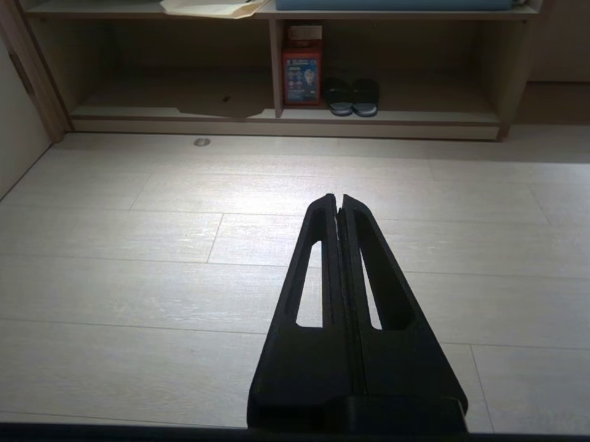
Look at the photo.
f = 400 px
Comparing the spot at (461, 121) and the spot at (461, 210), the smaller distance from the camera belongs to the spot at (461, 210).
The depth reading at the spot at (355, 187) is one hundred twenty-four centimetres.
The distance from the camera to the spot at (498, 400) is seventy-three centimetres.
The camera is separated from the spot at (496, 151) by one hundred thirty-eight centimetres.
